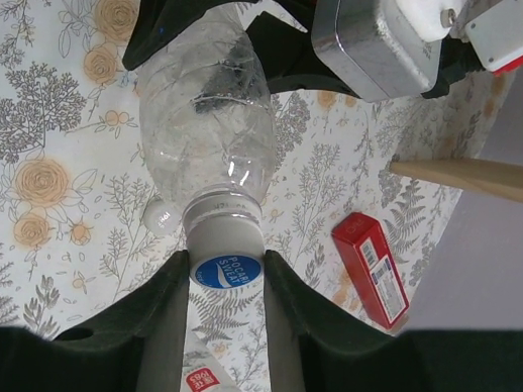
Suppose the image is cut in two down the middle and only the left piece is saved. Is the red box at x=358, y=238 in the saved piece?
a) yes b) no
b)
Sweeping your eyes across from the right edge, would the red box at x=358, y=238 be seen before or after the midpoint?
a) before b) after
a)
